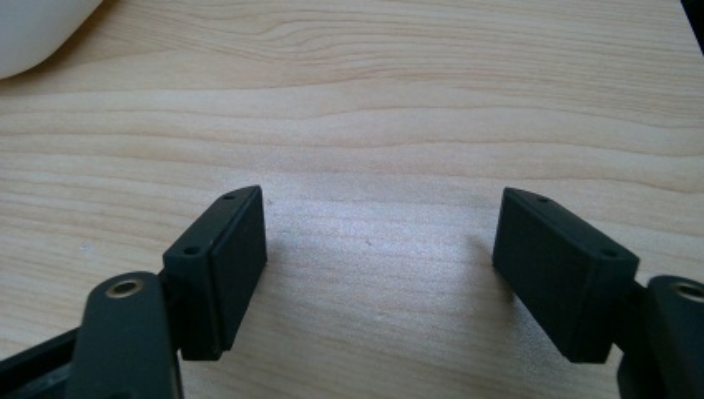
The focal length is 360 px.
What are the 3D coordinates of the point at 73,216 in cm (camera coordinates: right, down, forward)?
(-8.5, 0.5, 11.0)

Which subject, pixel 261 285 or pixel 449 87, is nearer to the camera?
pixel 261 285

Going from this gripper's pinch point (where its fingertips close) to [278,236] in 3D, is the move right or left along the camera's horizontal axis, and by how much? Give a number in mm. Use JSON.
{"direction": "left", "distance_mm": 31}

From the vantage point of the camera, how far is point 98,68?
14.0 cm

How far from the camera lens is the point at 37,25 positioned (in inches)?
4.96

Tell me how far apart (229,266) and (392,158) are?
2.75 inches

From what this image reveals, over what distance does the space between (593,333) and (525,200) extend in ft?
0.098

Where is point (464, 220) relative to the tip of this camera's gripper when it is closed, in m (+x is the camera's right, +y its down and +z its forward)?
(0.026, 0.000, -0.002)

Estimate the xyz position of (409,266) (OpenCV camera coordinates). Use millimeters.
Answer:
(17, 19, 103)

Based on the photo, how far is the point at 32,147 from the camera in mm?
122

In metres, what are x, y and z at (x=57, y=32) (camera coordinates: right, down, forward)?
(-0.109, -0.062, 0.133)

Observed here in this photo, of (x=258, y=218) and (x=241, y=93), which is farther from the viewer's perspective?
(x=241, y=93)

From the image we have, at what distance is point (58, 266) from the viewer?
102mm

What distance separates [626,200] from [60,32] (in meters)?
0.208

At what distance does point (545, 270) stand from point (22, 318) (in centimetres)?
13.0

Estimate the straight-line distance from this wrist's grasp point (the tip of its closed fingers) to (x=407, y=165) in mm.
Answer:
22

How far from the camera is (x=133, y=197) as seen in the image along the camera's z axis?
11.3cm

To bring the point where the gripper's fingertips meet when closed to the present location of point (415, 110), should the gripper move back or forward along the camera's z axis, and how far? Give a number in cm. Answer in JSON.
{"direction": "forward", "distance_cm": 1.9}

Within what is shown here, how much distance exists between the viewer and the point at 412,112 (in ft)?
0.430

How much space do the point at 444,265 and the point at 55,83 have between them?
15.5 cm

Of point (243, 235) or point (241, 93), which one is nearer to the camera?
point (243, 235)

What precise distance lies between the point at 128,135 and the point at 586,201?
0.155 metres

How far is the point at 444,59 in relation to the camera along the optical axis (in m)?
0.145

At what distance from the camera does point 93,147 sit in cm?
12.2

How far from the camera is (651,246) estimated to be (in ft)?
0.351

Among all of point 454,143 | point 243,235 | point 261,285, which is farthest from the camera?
point 454,143

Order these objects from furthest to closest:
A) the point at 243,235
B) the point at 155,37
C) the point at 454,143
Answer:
the point at 155,37, the point at 454,143, the point at 243,235
